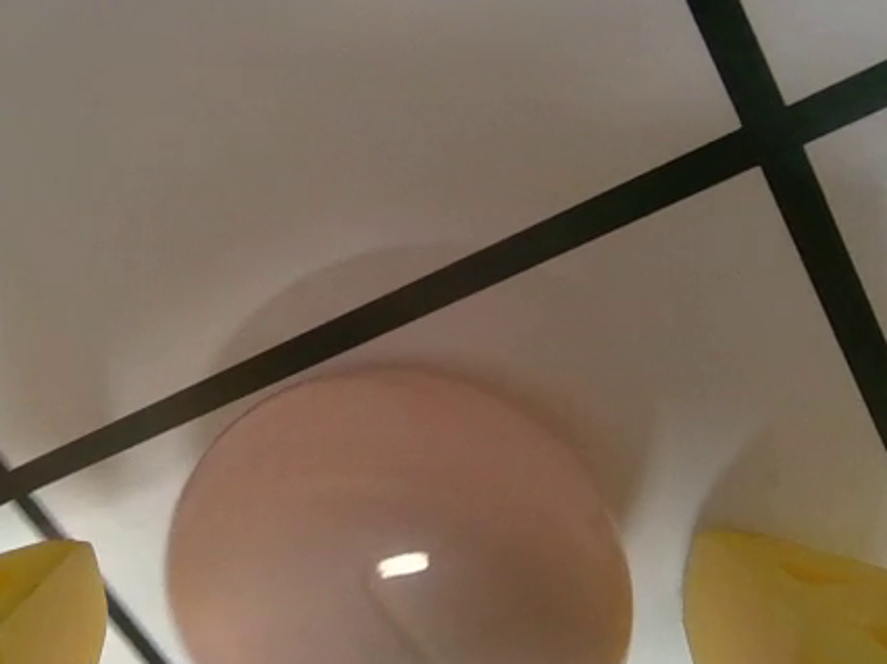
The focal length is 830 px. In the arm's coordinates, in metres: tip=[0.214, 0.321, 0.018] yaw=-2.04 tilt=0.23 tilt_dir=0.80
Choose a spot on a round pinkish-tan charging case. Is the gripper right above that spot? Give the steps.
Round pinkish-tan charging case: at (400, 573)
Where the gripper would land: (392, 578)
Offset right in the picture ≈ 0.002 m
Offset up in the picture ≈ 0.007 m
Picture right, in the arm's axes = (cos(yaw), sin(yaw)) = (cos(-2.04), sin(-2.04)) = (-0.452, -0.892)
Picture up, in the arm's axes = (-sin(yaw), cos(yaw)) = (0.892, -0.452)
Move = offset right · picture right + offset up · picture up = 0.002 · (-0.452, -0.892) + 0.007 · (0.892, -0.452) = (0.005, -0.005) m
New position = tip + move = (0.214, 0.321) + (0.005, -0.005) = (0.219, 0.316) m
Distance to move = √(0.005² + (-0.005)²) = 0.007 m
Lined up (within 0.02 m)? 0.007 < 0.02, so yes
